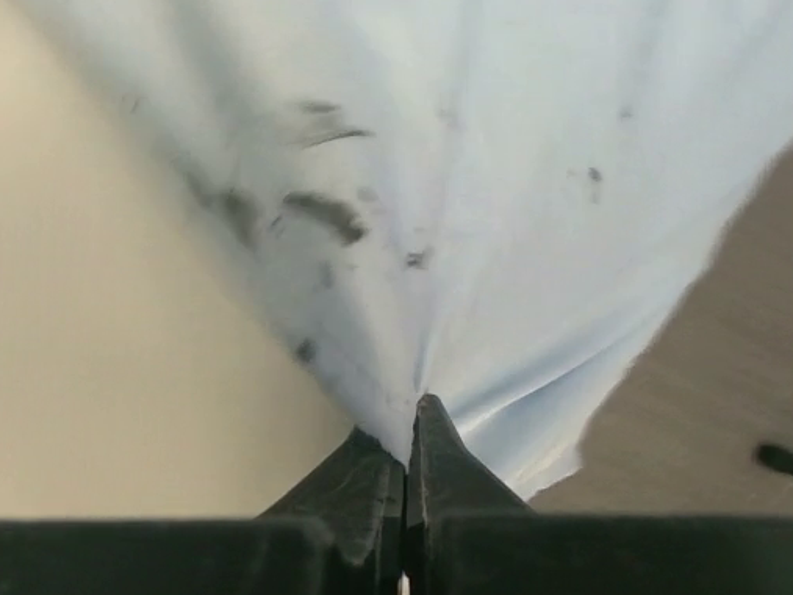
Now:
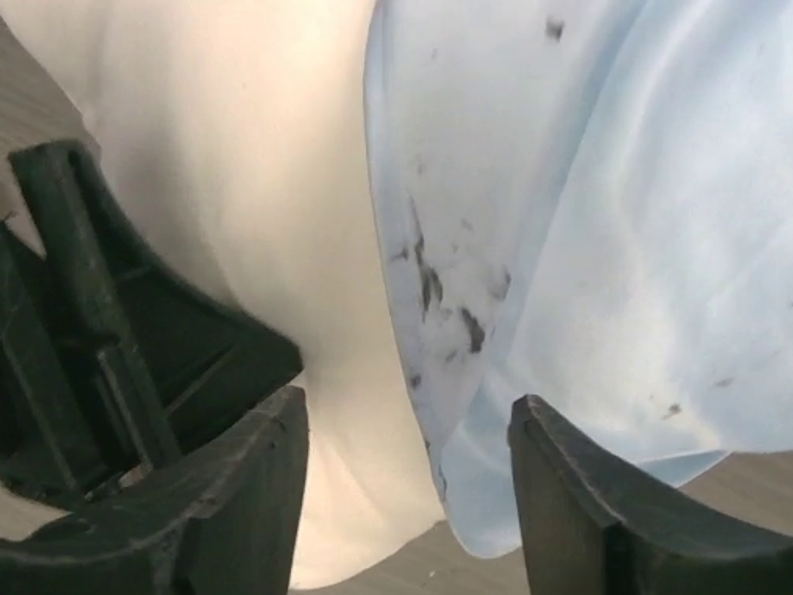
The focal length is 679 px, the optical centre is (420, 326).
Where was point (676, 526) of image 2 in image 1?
on the gripper
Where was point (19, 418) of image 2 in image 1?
moved
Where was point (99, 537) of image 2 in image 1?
on the gripper
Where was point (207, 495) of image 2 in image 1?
on the gripper
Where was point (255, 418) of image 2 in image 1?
on the gripper
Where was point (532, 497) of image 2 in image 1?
on the gripper
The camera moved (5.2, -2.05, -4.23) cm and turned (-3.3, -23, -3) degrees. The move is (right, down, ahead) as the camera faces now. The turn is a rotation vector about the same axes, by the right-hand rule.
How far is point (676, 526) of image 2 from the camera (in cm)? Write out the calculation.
Same point in image 1: it moves with the camera, so can't triangulate
Estimated depth ≈ 7.4 cm
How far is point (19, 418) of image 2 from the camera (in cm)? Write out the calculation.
Same point in image 1: it moved, so can't triangulate
Estimated depth ≈ 17.3 cm
